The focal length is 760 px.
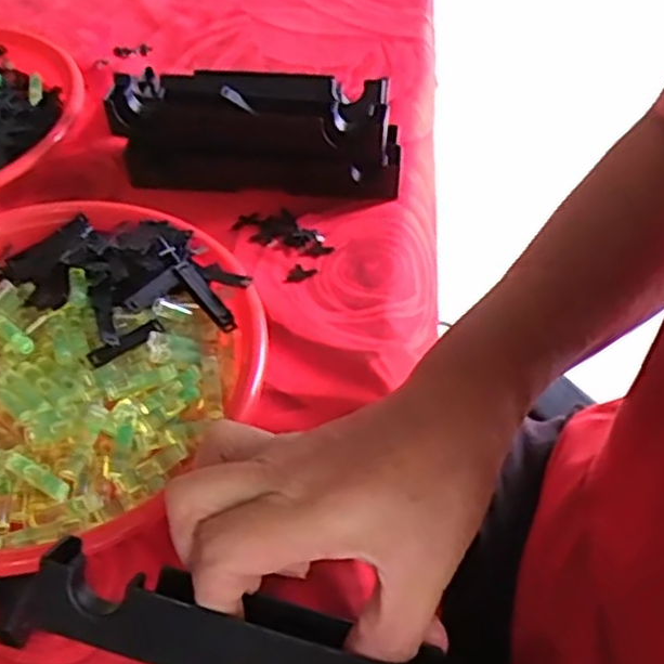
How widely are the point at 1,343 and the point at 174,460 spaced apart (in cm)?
13.5

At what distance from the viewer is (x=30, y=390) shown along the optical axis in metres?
0.42

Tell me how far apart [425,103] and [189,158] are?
0.22 metres

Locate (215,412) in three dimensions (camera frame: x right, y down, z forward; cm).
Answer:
(-6.3, 4.3, 40.6)

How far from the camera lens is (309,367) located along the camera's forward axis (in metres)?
0.45

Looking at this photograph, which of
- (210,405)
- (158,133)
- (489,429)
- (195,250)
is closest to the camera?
(489,429)

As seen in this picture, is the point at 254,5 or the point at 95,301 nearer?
the point at 95,301

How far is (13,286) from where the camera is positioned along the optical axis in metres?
0.46

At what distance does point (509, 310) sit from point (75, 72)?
0.46 meters

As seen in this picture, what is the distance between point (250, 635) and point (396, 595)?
0.182 ft

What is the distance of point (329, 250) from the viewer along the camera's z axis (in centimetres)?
51.4

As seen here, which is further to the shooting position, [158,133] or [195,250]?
[158,133]

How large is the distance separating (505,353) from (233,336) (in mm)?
181

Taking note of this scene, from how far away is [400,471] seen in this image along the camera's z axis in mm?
276

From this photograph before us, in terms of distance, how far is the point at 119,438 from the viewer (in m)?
0.40

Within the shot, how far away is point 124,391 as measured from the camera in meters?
0.41

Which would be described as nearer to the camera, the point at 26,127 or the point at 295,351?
the point at 295,351

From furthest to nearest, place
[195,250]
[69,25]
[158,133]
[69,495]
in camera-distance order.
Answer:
[69,25]
[158,133]
[195,250]
[69,495]

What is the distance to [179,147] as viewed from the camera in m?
0.54

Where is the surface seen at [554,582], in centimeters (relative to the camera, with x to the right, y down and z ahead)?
(10.8, 12.3, 37.6)

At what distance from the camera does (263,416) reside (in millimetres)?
419

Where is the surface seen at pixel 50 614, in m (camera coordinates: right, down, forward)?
(-0.110, 0.111, 0.287)

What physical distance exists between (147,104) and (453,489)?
391 millimetres
